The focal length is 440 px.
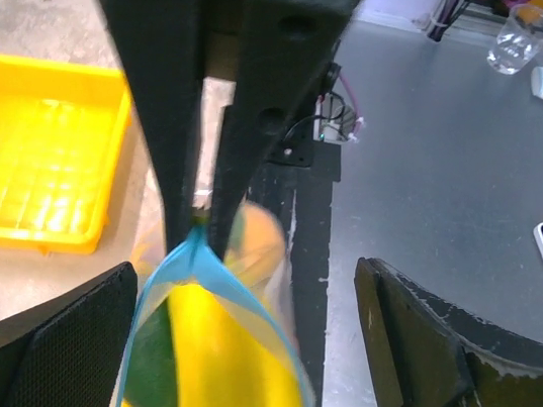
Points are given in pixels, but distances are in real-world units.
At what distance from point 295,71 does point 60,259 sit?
1.544 ft

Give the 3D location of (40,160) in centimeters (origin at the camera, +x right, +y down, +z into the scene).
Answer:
(-29.1, -5.5, 54.6)

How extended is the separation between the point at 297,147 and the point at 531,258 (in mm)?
361

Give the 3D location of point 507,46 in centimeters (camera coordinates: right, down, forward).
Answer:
(42.8, -28.4, 77.2)

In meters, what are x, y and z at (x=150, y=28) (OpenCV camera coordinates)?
(-0.025, -0.036, 0.089)

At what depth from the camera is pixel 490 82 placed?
77.5cm

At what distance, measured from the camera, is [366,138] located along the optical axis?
65.2 cm

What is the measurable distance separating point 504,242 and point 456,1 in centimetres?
43.1

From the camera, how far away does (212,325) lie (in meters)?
0.17

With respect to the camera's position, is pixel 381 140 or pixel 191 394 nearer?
pixel 191 394

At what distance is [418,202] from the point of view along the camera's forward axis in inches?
24.06

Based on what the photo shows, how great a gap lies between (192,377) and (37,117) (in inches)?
20.83

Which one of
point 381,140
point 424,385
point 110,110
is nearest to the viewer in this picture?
point 424,385

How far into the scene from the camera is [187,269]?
151mm

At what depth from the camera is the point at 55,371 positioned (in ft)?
0.28

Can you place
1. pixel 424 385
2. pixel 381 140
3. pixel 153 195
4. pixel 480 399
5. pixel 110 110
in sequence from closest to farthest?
1. pixel 480 399
2. pixel 424 385
3. pixel 153 195
4. pixel 110 110
5. pixel 381 140

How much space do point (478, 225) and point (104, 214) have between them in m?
0.49

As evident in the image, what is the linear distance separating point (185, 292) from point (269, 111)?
0.287ft

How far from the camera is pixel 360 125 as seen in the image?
2.173ft

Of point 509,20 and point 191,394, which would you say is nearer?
point 191,394

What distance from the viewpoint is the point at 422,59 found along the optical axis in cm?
77.1

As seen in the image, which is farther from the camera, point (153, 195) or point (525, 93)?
point (525, 93)

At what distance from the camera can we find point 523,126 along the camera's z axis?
729 mm
